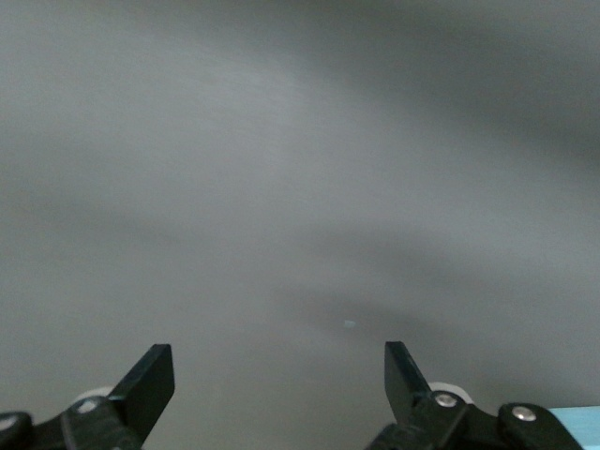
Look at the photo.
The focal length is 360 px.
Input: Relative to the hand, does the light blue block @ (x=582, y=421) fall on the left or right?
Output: right
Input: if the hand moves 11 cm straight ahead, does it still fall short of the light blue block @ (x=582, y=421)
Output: yes
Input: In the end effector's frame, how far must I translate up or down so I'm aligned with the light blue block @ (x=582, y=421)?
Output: down: 18.0 cm
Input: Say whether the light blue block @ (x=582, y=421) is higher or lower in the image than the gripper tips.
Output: lower
